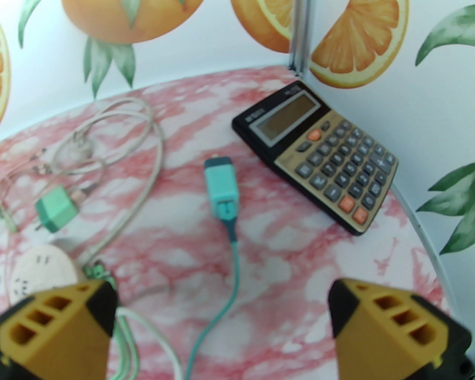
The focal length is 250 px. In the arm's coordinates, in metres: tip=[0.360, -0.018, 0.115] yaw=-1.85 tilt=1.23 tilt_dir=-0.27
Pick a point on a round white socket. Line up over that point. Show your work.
Round white socket: pixel (39, 269)
Going straight down, the gripper lands at: (231, 333)
Offset right in the image ≈ -0.181 m
Offset up in the image ≈ 0.030 m
Image right, in the arm's axes = (cos(yaw), sin(yaw)) = (cos(-1.85), sin(-1.85)) = (-0.276, -0.961)
Image up, in the arm's axes = (-sin(yaw), cos(yaw)) = (0.961, -0.276)
Move = offset right × image right + offset up × image up = -0.181 × (-0.276, -0.961) + 0.030 × (0.961, -0.276) = (0.079, 0.166) m
New position = tip + move = (0.360, -0.018) + (0.079, 0.166) = (0.439, 0.148) m
Distance to move = √(0.079² + 0.166²) = 0.184 m
Lined up before the move (within 0.02 m)? 0.184 ≥ 0.02, so no
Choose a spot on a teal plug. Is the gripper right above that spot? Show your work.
Teal plug: pixel (221, 186)
Going straight down, the gripper lands at: (231, 333)
Offset right in the image ≈ -0.006 m
Offset up in the image ≈ 0.119 m
Image right, in the arm's axes = (cos(yaw), sin(yaw)) = (cos(-1.85), sin(-1.85)) = (-0.276, -0.961)
Image up, in the arm's axes = (-sin(yaw), cos(yaw)) = (0.961, -0.276)
Move = offset right × image right + offset up × image up = -0.006 × (-0.276, -0.961) + 0.119 × (0.961, -0.276) = (0.116, -0.027) m
New position = tip + move = (0.360, -0.018) + (0.116, -0.027) = (0.476, -0.045) m
Distance to move = √(0.116² + (-0.027)²) = 0.119 m
Lined up (within 0.02 m)? 0.119 ≥ 0.02, so no
